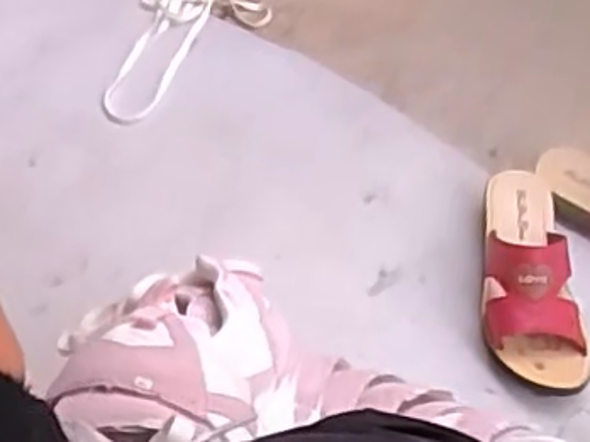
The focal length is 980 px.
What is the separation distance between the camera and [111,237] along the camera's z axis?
3.233ft

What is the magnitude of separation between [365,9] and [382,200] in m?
0.300

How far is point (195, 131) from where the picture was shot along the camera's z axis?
3.468 feet

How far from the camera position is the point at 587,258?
92.2 centimetres

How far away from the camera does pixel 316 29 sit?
116.0cm

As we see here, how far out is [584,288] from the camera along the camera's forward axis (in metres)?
0.913

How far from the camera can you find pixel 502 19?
119.7 centimetres

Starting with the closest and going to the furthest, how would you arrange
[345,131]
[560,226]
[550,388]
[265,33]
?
[550,388], [560,226], [345,131], [265,33]

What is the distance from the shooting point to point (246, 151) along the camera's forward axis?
104.3 centimetres

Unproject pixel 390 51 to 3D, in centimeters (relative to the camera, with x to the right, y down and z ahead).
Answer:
(11.2, -19.9, 113.8)

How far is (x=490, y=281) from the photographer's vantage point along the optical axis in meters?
0.864

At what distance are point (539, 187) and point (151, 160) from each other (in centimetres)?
40.1

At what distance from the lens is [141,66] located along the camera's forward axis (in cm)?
110.3

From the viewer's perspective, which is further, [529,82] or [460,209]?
[529,82]

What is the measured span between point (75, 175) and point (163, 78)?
14.9cm

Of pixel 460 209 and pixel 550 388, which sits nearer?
pixel 550 388

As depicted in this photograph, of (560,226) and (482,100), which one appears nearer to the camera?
(560,226)

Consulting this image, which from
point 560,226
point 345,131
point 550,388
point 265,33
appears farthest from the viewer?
point 265,33

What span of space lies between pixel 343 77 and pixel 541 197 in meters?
0.280

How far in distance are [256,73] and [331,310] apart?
1.014ft

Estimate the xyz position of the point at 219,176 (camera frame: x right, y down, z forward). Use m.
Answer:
(-0.078, -0.046, 1.025)

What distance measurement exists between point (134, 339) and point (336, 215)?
1.375 ft

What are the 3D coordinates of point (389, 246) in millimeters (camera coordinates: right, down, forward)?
(92, 25, 958)
